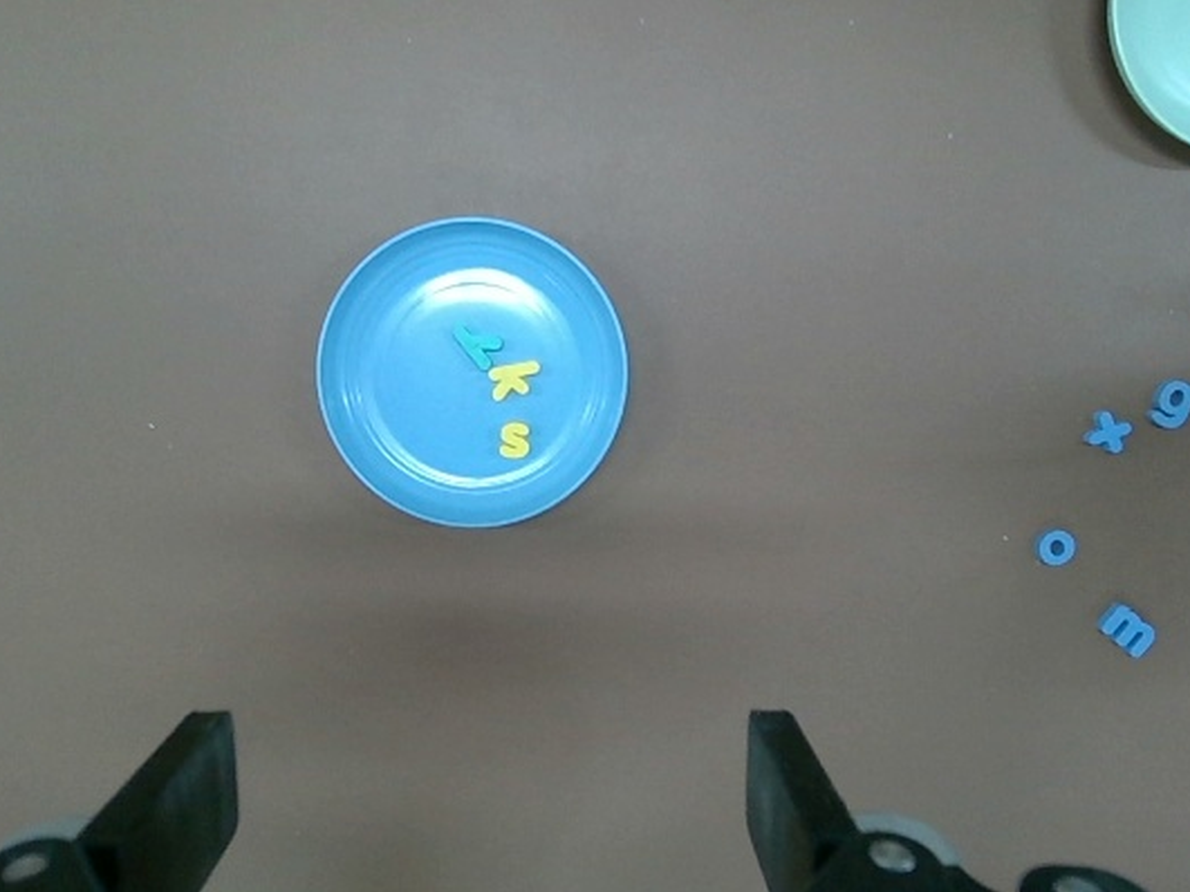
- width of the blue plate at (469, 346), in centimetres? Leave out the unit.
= 19.6
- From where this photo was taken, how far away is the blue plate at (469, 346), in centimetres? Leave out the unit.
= 56.6
